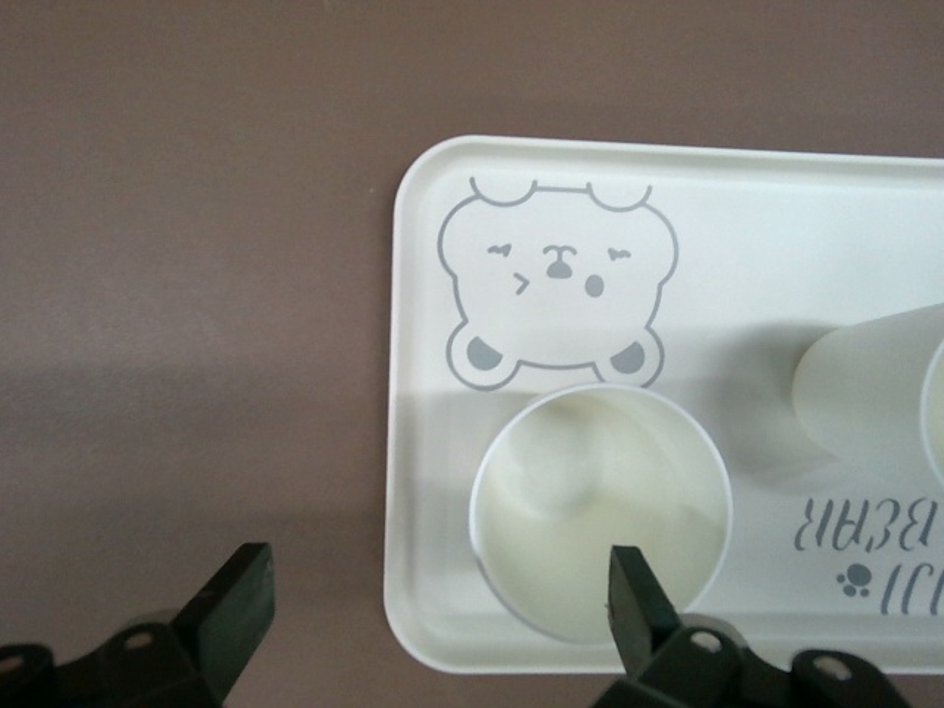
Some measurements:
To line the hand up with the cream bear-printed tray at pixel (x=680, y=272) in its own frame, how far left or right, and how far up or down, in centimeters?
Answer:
right 9.9 / up 9.3
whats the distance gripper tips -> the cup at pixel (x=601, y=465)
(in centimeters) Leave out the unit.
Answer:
10.6
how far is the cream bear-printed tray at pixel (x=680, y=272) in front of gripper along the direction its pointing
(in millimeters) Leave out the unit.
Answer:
92
